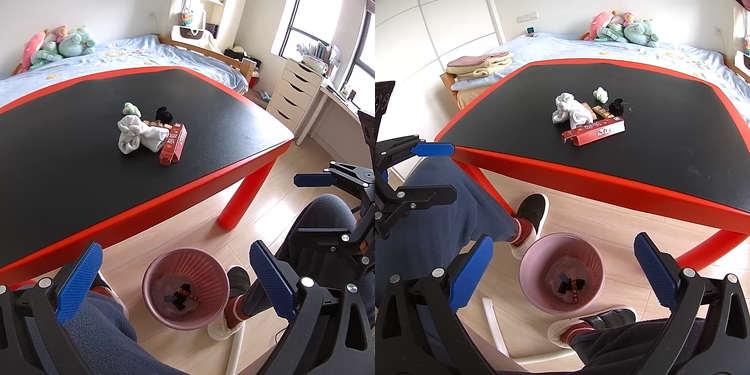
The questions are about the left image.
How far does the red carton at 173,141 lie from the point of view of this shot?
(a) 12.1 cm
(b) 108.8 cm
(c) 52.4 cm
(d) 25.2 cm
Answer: d
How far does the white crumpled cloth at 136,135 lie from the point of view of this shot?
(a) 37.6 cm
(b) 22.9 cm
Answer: b
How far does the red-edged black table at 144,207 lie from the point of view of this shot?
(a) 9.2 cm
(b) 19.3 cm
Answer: b
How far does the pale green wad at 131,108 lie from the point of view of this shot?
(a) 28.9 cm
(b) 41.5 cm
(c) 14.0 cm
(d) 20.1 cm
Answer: a
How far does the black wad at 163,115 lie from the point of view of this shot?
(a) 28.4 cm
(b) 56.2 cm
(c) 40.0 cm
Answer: a
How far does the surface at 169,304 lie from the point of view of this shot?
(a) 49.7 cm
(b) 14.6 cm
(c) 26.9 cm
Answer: a
